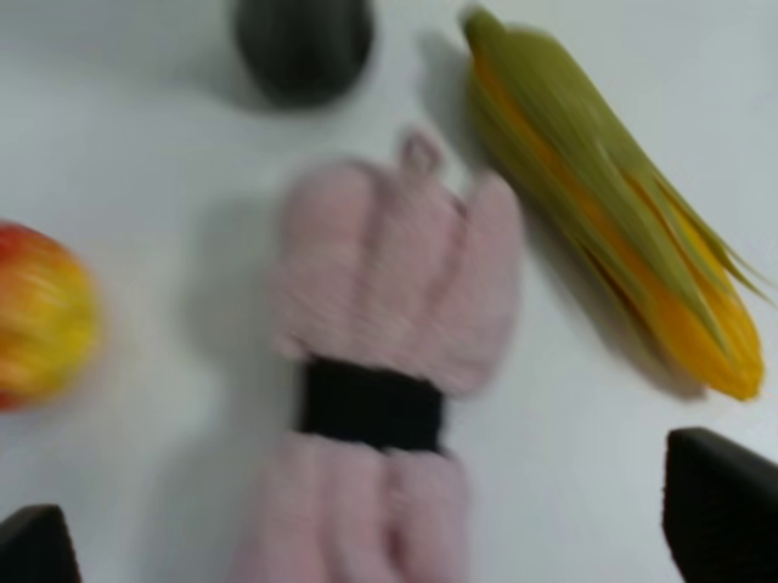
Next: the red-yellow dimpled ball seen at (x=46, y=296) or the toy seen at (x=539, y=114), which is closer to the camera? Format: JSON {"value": "red-yellow dimpled ball"}
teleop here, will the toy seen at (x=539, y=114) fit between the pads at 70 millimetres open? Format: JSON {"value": true}
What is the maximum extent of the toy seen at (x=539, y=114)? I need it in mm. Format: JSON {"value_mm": 185}
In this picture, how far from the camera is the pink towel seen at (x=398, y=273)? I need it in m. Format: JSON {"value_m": 0.26}
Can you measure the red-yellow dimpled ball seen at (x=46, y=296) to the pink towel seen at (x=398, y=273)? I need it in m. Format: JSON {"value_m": 0.12}
